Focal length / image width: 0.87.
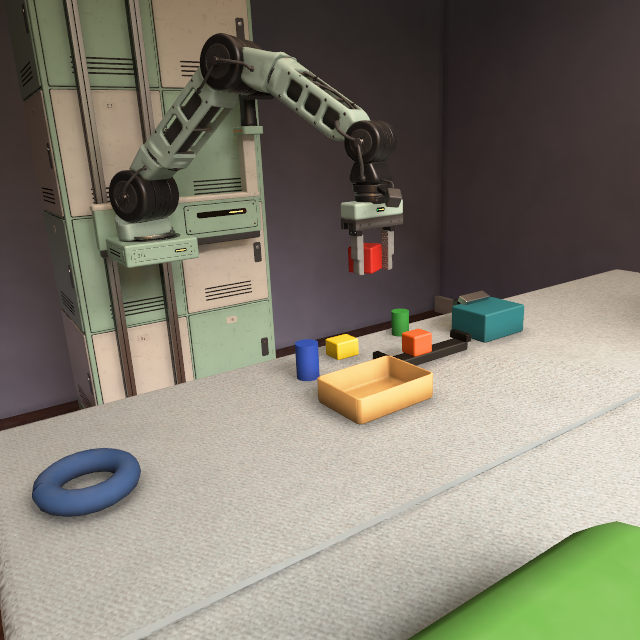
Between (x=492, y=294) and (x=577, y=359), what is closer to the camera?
(x=577, y=359)

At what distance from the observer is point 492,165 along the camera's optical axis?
3.726 meters

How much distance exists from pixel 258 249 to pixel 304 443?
888 mm

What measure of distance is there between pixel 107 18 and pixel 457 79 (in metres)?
3.023

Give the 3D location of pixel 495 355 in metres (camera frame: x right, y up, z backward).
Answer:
(0.389, -0.079, -1.248)

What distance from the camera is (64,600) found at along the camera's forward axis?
610mm

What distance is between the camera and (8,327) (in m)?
2.783

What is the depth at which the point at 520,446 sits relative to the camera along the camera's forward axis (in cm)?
87.3

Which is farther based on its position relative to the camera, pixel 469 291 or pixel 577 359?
pixel 469 291

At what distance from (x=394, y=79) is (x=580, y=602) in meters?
3.767

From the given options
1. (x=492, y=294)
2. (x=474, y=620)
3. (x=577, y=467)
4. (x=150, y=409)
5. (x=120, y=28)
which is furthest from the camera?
(x=492, y=294)

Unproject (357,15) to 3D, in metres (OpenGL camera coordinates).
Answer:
(0.230, 1.869, -3.459)

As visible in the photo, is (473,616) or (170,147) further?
(170,147)

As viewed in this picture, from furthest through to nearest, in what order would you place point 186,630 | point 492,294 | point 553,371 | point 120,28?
point 492,294
point 120,28
point 553,371
point 186,630

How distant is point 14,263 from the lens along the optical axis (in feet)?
8.975

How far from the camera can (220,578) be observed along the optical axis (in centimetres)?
63.1

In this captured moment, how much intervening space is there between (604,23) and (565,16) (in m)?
0.247

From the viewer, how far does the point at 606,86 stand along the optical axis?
300.7 centimetres

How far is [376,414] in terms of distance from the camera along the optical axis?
0.975m

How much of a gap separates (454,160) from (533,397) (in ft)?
10.715

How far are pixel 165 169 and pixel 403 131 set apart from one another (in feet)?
9.543

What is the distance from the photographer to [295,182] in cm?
347.8

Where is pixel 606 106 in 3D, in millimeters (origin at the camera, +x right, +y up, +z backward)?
(1539, 1147, -3027)
